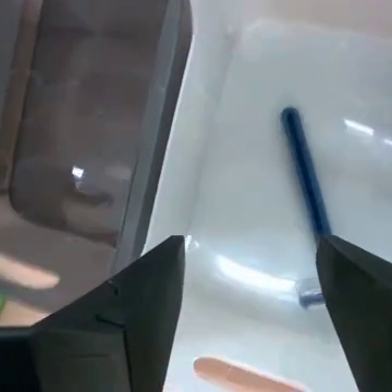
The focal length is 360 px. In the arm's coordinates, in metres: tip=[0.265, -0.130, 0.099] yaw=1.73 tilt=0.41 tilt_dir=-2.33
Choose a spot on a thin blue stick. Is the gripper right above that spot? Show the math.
Thin blue stick: pixel (306, 186)
Spot straight below the gripper: (286, 219)
Gap right in the picture ≈ 0.011 m
Gap up in the picture ≈ 0.019 m
Picture right, in the arm's axes = (cos(yaw), sin(yaw)) = (cos(1.73), sin(1.73)) = (-0.159, 0.987)
Picture up, in the arm's axes = (-sin(yaw), cos(yaw)) = (-0.987, -0.159)
Move = gap right × picture right + gap up × picture up = 0.011 × (-0.159, 0.987) + 0.019 × (-0.987, -0.159) = (-0.021, 0.008) m
New position = tip + move = (0.265, -0.130) + (-0.021, 0.008) = (0.244, -0.122) m
Length of the move = √((-0.021)² + 0.008²) = 0.022 m
Lined up (within 0.02 m)? 0.022 ≥ 0.02, so no
